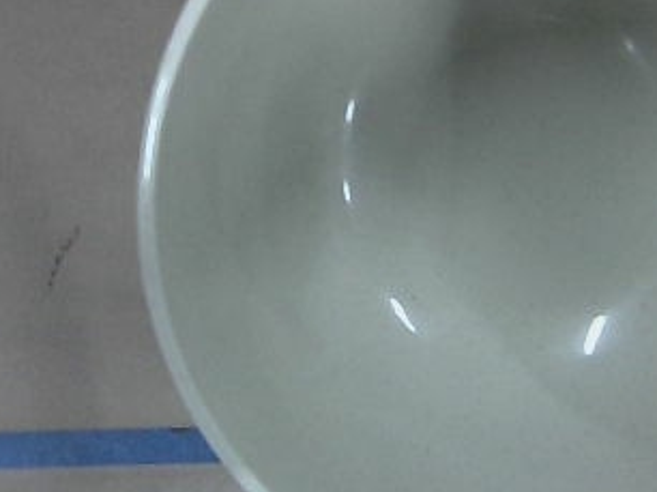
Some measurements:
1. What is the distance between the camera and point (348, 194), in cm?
roughly 23.3 cm
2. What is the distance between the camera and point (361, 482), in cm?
roughly 20.5 cm
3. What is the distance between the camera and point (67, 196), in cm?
roughly 24.2 cm
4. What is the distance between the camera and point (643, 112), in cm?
roughly 23.0 cm
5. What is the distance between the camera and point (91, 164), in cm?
roughly 23.9 cm
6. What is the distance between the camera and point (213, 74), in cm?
roughly 17.9 cm
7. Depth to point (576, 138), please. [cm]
roughly 23.3 cm
